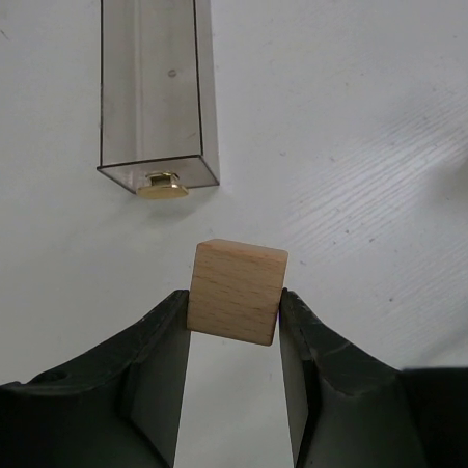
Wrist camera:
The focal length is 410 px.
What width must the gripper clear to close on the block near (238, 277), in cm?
approx. 2.9 cm
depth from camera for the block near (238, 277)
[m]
approx. 0.132 m
